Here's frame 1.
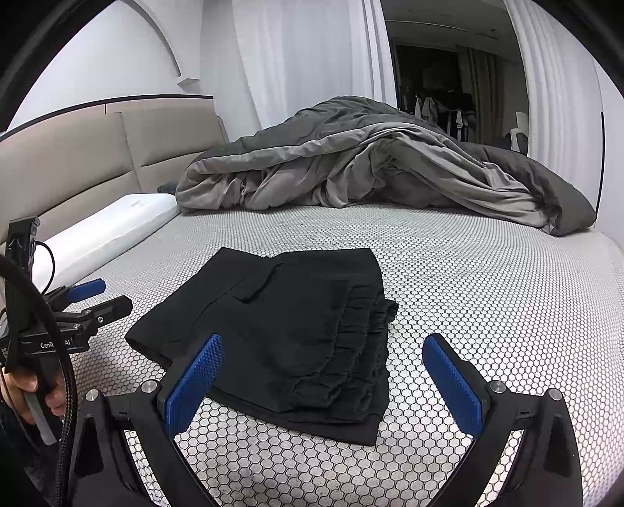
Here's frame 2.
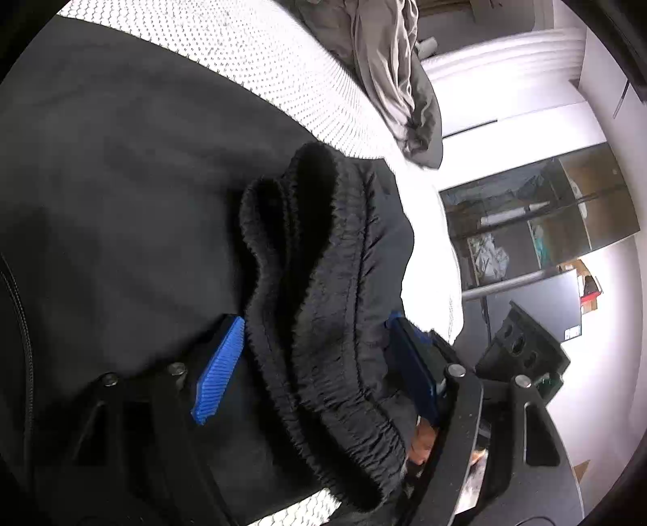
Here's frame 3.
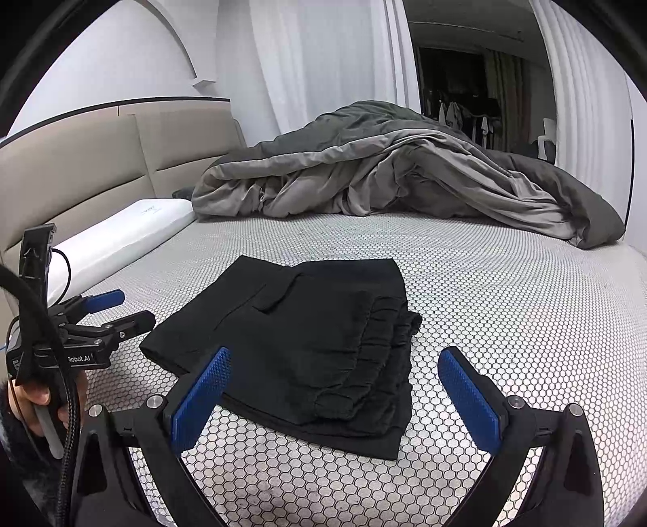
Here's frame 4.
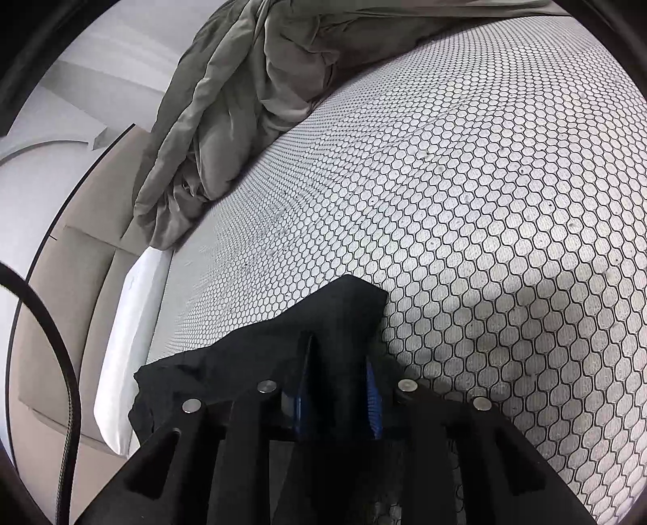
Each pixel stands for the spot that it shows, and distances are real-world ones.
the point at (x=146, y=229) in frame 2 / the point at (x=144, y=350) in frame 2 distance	6cm
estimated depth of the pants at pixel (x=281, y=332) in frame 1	24cm
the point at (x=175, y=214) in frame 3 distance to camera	76cm
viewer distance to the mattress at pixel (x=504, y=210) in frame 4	11cm
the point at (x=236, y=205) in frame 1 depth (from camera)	75cm
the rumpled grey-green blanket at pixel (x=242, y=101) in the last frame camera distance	34cm
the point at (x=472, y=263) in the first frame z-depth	37cm
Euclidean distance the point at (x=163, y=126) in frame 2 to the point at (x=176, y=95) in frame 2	3cm
